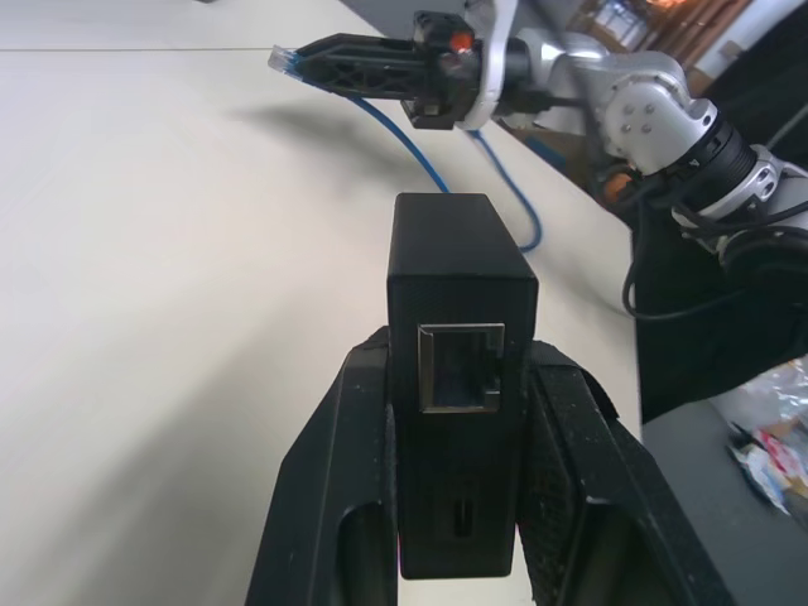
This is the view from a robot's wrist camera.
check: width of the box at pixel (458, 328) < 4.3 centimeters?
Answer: yes
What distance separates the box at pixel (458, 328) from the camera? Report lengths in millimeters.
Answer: About 71 millimeters from the camera.
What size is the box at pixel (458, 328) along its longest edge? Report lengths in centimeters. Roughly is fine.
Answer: around 7 centimeters
